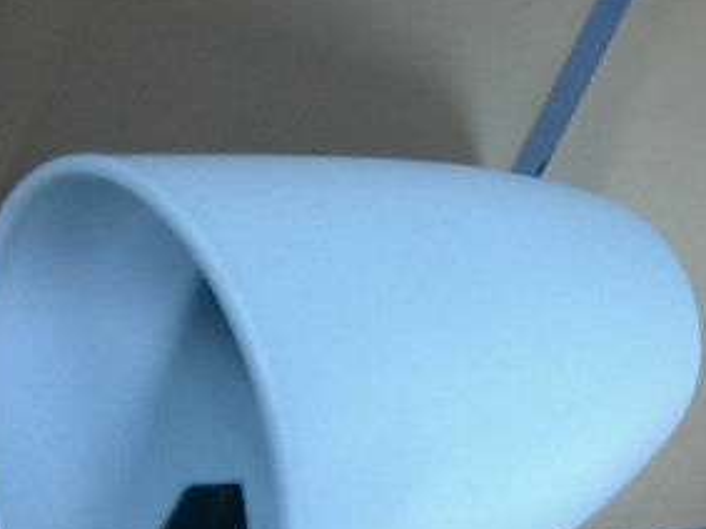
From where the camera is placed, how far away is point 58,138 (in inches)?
7.18

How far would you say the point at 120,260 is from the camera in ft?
0.618

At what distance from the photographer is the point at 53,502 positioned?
189 mm

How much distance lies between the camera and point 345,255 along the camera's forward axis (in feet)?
0.483

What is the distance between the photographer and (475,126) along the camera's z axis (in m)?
0.229

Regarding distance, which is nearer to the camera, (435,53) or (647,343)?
(647,343)

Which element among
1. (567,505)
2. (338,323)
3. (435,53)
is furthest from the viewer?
(435,53)

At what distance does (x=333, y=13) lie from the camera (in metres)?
0.197

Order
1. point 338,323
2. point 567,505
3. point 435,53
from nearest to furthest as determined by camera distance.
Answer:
point 338,323, point 567,505, point 435,53

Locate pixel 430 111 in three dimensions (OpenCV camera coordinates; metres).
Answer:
(0.015, -0.029, 0.221)

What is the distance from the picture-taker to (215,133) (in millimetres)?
197

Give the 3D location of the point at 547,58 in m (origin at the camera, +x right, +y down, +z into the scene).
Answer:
(0.039, -0.041, 0.231)

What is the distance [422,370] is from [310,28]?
7.3 cm

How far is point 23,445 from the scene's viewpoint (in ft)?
0.616

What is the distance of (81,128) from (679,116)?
14.3 cm

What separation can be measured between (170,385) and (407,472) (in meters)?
0.065

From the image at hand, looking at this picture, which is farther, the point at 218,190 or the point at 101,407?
the point at 101,407

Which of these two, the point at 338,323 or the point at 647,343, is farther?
the point at 647,343

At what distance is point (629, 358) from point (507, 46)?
0.070 meters

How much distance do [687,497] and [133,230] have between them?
0.246 metres

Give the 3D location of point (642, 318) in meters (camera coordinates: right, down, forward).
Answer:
(0.048, 0.009, 0.190)

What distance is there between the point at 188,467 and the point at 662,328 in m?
0.083

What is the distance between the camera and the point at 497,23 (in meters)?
0.218
